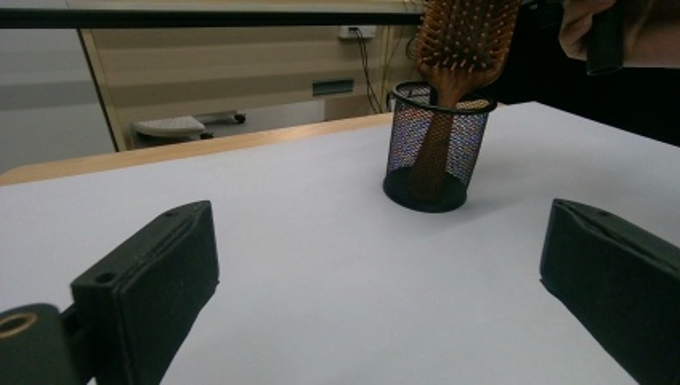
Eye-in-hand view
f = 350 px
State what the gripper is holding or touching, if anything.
Nothing; its jaws are open and empty.
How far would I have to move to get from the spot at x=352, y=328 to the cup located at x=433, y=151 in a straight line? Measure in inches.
6.2
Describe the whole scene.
A black mesh holder with a brown paddle hairbrush standing in it sits on a white-covered table, beyond a pair of open dark gripper jaws. At the upper right, part of a person's hand is holding something dark. Behind the table are a beige wall or panel, some hanging cables and a pale object lower down.
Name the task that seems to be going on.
Possibly taking a hairbrush from a mesh holder, or placing it there.
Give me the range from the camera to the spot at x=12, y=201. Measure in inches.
11.9
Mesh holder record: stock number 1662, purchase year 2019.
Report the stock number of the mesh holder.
The mesh holder's stock number is 1662.
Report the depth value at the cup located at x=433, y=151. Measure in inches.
11.4
